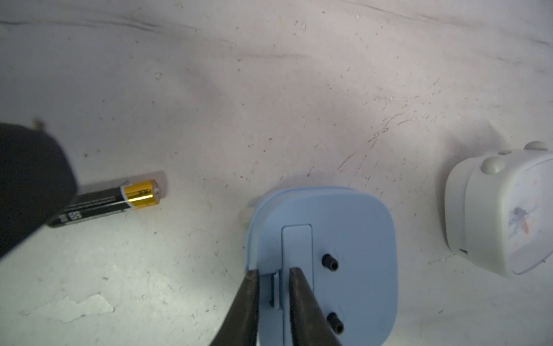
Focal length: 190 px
- Given the gripper's current pointing direction, how far ahead of the fingertips is the white alarm clock at pixel (500, 184) (metres)?
= 0.060
- At what distance from the camera does the black knob at pixel (329, 261) appear (metres)?
= 0.100
- What left-right and up-down translation of the end effector aligns it with the white alarm clock at pixel (500, 184), leaving depth alone (metres)? Positive means left and up.
= (-0.164, 0.016)
- Test item: indicate whether the black knob at pixel (329, 261) is located left or right of the gripper.
= right
- wrist view, how much up or down to line the jaws with the black knob at pixel (329, 261) (metres)? Use signs: + is up.
= 0.003
